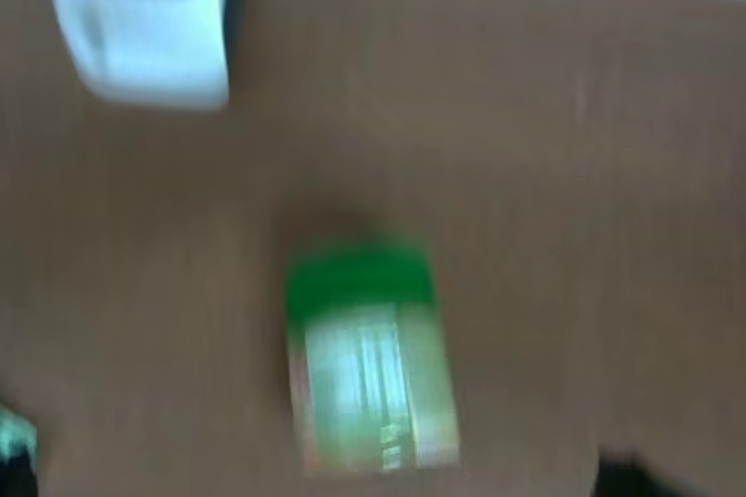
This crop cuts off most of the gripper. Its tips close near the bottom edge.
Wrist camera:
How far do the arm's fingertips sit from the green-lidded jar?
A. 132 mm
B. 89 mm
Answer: A
